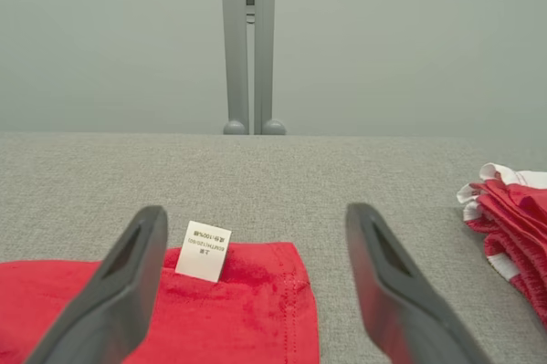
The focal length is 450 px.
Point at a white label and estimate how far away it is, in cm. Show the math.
Pixel: (205, 239)
Opposite edges: (196, 277), (210, 225)
Apparent size = √((210 − 196)² + (277 − 225)²) = 54 px
Real size ≈ 3.2 cm
Depth = focal length × real size / apparent size = 450 × 3.2 / 54 = 26.7 cm
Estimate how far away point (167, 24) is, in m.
0.72
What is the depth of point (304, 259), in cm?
29.3
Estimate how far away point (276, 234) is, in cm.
31.5
